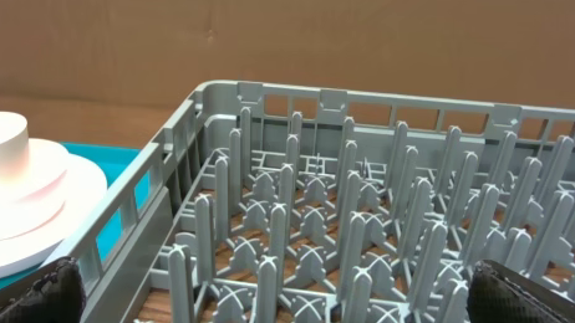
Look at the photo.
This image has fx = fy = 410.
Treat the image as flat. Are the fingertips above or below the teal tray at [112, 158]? Below.
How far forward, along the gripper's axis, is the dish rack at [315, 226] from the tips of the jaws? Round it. 22 cm.
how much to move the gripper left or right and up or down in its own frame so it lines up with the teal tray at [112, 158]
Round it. Left 19 cm, then down 16 cm.
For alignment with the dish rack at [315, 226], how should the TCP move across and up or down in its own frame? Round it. Right 4 cm, then down 16 cm.
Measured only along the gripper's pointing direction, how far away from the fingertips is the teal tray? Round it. 35 cm.
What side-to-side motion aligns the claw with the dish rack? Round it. Right 4 cm.
